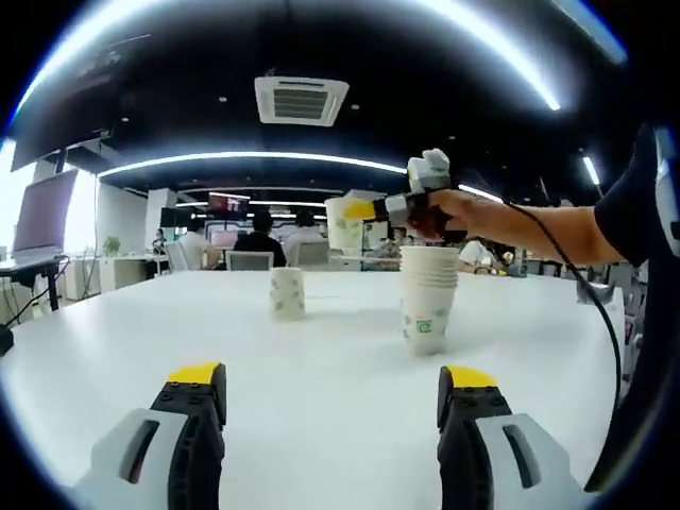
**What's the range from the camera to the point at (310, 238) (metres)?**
2.47 m

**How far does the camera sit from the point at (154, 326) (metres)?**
0.25 m

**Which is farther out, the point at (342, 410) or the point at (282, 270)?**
the point at (282, 270)

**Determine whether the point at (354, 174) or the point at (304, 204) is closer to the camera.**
the point at (354, 174)

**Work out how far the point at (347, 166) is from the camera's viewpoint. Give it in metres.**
4.31 m

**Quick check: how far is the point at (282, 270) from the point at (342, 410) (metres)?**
0.25 m

